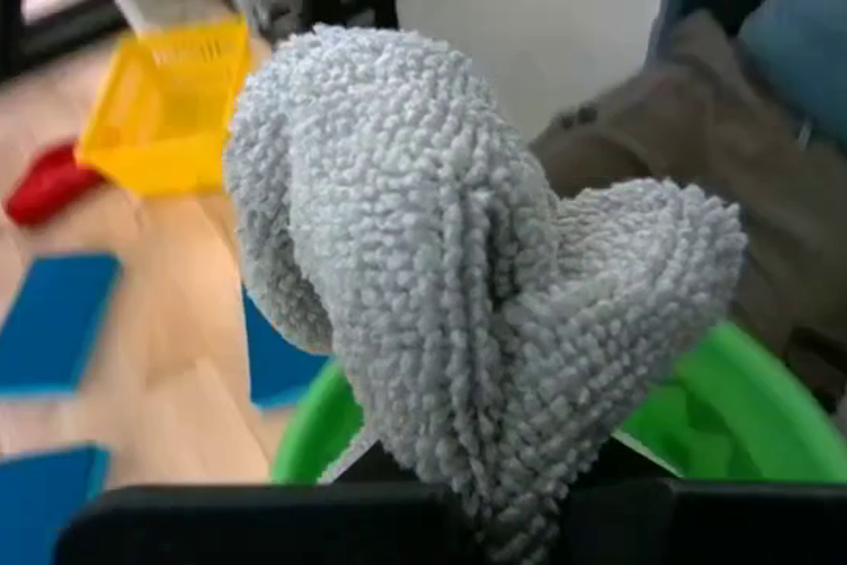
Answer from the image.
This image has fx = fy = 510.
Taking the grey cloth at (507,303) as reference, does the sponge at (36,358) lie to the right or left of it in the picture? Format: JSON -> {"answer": "left"}
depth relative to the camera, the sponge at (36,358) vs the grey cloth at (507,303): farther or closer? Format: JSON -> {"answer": "farther"}
